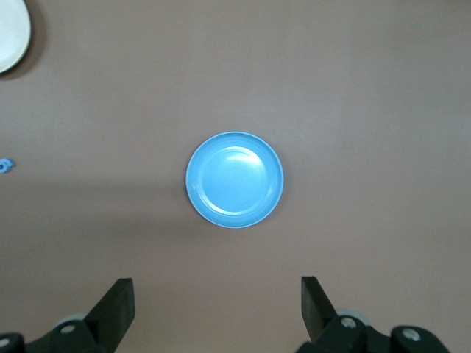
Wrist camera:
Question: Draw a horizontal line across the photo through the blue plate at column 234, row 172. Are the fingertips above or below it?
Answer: below

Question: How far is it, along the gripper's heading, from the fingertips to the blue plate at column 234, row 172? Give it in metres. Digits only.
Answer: 0.436

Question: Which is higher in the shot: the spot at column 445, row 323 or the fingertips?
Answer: the fingertips

